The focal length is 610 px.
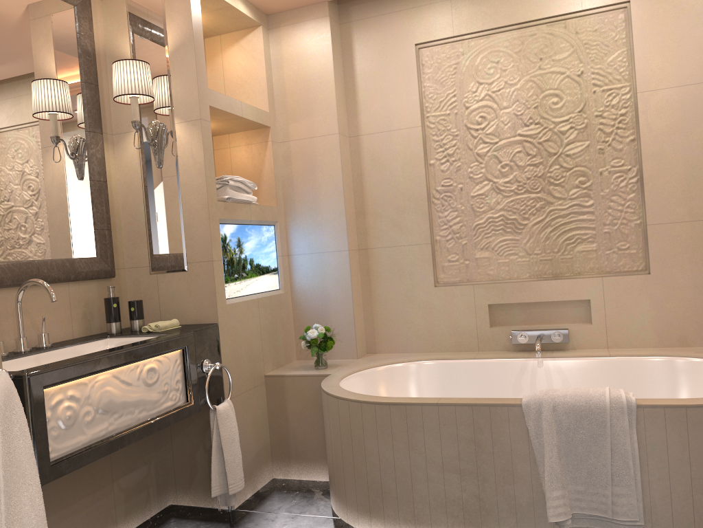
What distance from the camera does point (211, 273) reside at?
2.76m

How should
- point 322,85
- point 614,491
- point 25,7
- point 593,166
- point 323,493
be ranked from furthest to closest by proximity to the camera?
point 322,85 > point 593,166 > point 323,493 > point 25,7 > point 614,491

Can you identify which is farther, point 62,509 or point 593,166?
point 593,166

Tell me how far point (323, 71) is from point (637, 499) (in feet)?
8.25

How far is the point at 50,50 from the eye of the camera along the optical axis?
101 inches

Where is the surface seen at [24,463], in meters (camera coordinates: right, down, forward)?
(-0.59, 0.36, 1.10)

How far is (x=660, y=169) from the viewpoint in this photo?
293 centimetres

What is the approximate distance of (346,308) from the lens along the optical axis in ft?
11.0

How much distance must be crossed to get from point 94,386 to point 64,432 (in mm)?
179

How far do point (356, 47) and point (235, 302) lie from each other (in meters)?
1.60

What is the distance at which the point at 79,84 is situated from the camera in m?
2.71

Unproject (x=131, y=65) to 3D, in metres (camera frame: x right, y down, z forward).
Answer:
(-0.94, -0.85, 2.61)

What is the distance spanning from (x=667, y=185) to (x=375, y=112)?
154 cm

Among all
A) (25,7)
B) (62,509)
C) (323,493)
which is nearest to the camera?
(62,509)

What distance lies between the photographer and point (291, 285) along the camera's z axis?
3.46 meters

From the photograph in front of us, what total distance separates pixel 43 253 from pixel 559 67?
2566mm

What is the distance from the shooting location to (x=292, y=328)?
345 cm

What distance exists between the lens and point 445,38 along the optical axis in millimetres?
3258

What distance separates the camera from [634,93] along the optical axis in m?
2.96

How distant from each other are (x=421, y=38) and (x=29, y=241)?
2.19m

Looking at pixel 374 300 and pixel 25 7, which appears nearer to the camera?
pixel 25 7

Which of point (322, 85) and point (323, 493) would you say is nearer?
point (323, 493)

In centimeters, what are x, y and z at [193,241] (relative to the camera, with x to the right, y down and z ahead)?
(-72, -10, 278)
